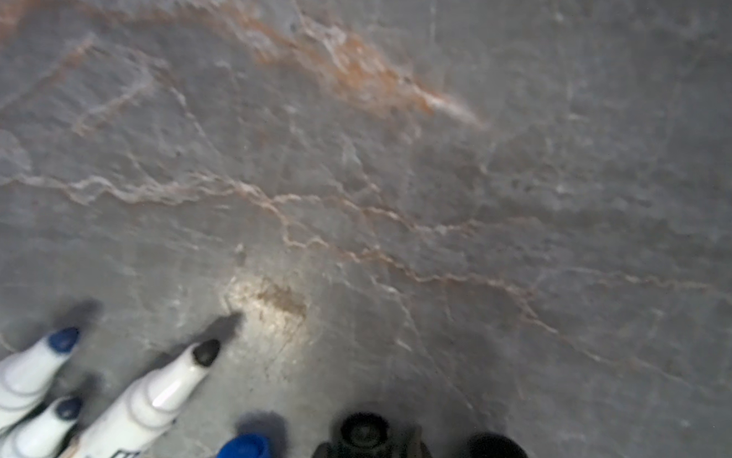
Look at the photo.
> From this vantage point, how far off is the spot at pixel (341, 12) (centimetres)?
7.3cm
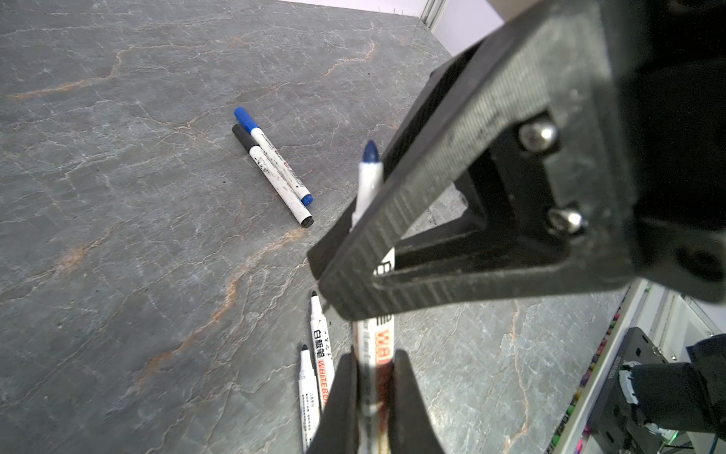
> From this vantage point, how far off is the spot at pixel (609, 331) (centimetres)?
36.0cm
